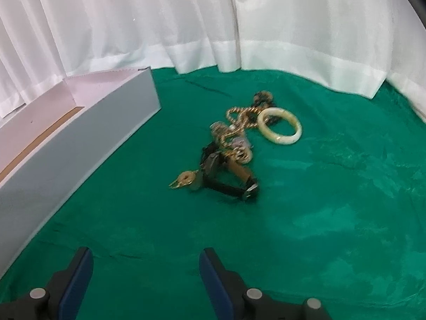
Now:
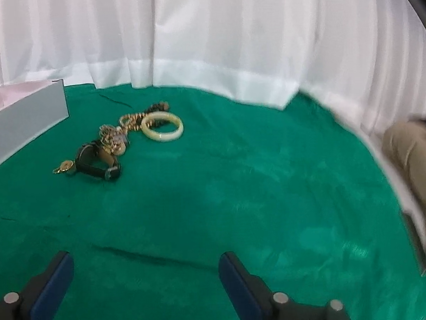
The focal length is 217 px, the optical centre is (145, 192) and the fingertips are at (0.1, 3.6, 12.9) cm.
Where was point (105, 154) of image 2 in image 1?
[234, 164]
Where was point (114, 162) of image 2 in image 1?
[248, 176]
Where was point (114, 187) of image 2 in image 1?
[256, 210]
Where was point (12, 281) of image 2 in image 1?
out of view
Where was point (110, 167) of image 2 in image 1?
[248, 184]
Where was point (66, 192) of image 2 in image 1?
[198, 216]
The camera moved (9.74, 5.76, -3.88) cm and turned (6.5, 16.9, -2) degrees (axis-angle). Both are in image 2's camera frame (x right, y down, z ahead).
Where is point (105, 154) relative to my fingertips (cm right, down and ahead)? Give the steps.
In image 1: (234, 164)
Lens distortion: too large to triangulate
Estimated depth ≈ 32.4 cm
Right of the camera ≈ -6.1 cm
Down from the camera ≈ -5.8 cm
Offset = (right, down, depth) − fingertips = (-6.1, -5.8, 32.4) − (0.1, 3.6, 12.9) = (-6.2, -9.4, 19.5) cm
Between the fingers? no
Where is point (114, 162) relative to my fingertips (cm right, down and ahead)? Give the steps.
In image 1: (248, 176)
Lens distortion: too large to triangulate
Estimated depth ≈ 31.2 cm
Right of the camera = (x − centre x) × depth ÷ focal length = (114 − 145) × 31.2 ÷ 217 = -4.5 cm
Down from the camera = (y − centre y) × depth ÷ focal length = (162 − 192) × 31.2 ÷ 217 = -4.3 cm
Offset = (right, down, depth) − fingertips = (-4.5, -4.3, 31.2) − (0.1, 3.6, 12.9) = (-4.6, -7.9, 18.3) cm
Between the fingers? no
